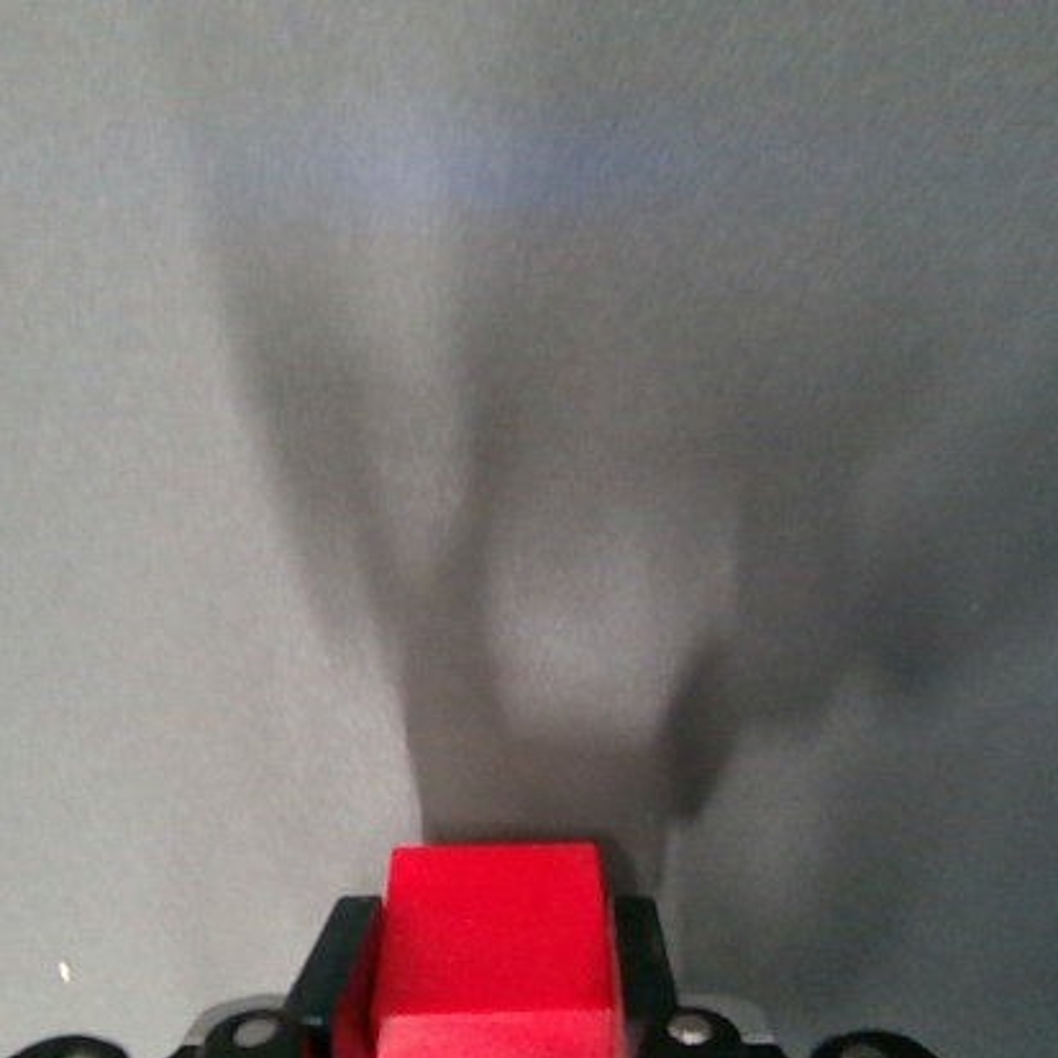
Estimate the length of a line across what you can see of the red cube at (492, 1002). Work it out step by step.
True size ≈ 3.2 cm
Edge pixels: (375, 1004), (613, 1000)
Size in the image = √((613 − 375)² + (1004 − 1000)²) = 238 px
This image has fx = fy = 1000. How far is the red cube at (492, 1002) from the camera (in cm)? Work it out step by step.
Distance from the camera = focal length × true size ÷ size in the image = 1000 × 3.2 ÷ 238 = 13.4 cm
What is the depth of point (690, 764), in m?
0.17
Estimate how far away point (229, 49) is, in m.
0.12
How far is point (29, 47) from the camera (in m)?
0.12
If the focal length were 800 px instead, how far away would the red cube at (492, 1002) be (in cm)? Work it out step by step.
Distance from the camera = focal length × true size ÷ size in the image = 800 × 3.2 ÷ 238 = 10.8 cm
